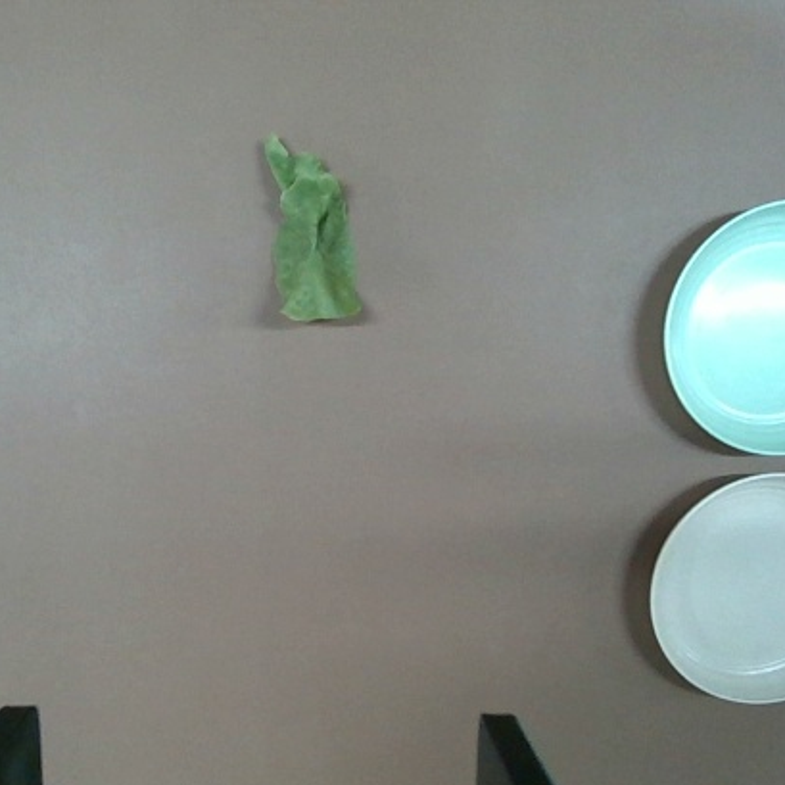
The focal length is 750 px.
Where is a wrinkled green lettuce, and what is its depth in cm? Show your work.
Location: (315, 258)
Opposite edges: (302, 155), (321, 319)
Size in the image = √((321 − 302)² + (319 − 155)²) = 165 px
True size ≈ 13.3 cm
Distance from the camera = focal length × true size ÷ size in the image = 750 × 13.3 ÷ 165 = 60.5 cm
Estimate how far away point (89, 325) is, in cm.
60.2
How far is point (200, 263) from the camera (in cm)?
59.6
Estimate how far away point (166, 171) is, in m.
0.586
